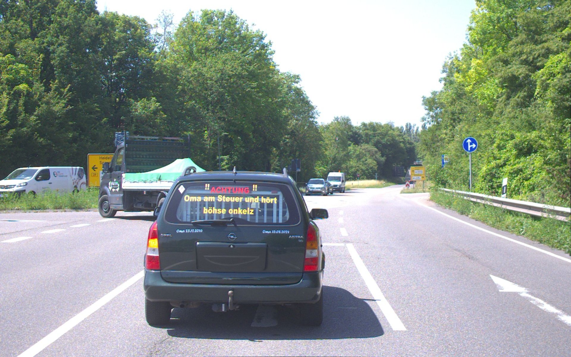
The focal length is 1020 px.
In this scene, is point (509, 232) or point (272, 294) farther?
point (509, 232)

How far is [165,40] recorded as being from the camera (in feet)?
262

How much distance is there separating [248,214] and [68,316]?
2.20 meters

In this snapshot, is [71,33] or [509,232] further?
[71,33]

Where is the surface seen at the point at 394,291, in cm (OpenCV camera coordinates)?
(137, 143, 1256)

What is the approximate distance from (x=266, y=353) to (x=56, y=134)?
177ft

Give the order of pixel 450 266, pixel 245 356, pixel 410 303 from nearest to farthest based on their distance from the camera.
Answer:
pixel 245 356, pixel 410 303, pixel 450 266

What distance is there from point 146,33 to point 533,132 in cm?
3939

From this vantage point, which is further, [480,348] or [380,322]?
[380,322]

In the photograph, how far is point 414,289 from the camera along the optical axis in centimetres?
1281

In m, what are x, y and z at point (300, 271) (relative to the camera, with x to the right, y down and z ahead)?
(0.14, 0.83, 8.79)

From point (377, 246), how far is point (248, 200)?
10.3 m

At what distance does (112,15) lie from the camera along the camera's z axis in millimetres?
68280

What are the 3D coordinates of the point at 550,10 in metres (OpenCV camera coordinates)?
(12.34, -7.56, 47.08)

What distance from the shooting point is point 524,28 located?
52470 millimetres

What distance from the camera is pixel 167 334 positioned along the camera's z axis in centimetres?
920

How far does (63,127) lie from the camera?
58.8 meters

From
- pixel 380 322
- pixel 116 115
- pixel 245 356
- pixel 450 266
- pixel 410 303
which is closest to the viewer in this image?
pixel 245 356

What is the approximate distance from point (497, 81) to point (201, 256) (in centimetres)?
4559

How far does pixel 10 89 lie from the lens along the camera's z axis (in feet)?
188

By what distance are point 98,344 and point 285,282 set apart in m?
1.67

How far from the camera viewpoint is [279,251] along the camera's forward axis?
8.75 meters

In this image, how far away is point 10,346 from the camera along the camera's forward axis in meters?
8.46
